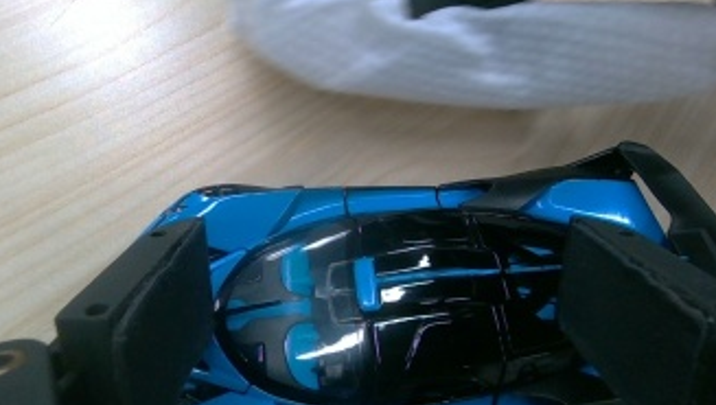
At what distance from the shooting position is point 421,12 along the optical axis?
0.403ft

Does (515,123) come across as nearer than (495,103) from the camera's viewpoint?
No

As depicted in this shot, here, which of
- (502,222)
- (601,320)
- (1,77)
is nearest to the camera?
(601,320)

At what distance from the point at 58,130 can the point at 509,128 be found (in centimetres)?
15.3

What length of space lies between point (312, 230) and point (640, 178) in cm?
8.5

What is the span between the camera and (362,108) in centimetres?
17.0

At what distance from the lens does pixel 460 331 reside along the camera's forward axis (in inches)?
3.73

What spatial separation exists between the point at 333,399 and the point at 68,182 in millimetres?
108

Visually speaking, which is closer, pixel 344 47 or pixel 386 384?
pixel 386 384

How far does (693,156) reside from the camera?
176 mm

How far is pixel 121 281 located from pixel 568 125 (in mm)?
161

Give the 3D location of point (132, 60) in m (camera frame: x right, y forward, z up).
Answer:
(-0.082, 0.170, 0.051)

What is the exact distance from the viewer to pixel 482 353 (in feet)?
0.312

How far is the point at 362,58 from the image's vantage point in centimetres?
13.2

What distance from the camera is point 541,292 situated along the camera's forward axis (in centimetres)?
9.4

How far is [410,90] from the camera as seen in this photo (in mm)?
138

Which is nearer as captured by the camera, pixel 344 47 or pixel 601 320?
pixel 601 320

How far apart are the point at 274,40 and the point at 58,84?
8.3cm

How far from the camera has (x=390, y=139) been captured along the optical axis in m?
0.164

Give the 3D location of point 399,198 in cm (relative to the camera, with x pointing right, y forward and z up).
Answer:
(1.0, 11.3, 0.1)

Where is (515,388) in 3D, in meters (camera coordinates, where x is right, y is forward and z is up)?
(0.032, 0.096, -0.038)

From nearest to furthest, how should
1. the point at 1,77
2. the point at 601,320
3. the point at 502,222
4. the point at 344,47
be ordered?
the point at 601,320 < the point at 502,222 < the point at 344,47 < the point at 1,77

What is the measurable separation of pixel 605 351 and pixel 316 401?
0.161 feet
